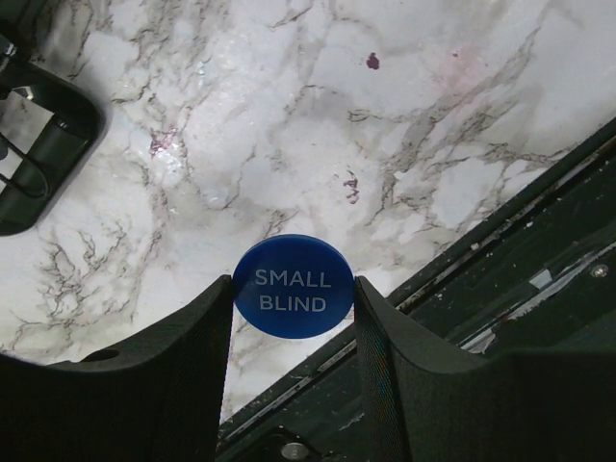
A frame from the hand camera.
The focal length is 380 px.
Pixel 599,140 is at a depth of 25.4 cm.
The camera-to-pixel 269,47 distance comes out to 22.6 cm.
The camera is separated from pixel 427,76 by 23.3 cm.
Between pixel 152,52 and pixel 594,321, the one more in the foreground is pixel 152,52.
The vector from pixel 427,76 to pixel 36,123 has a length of 25.6 cm.
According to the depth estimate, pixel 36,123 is 24.6 cm from the camera.
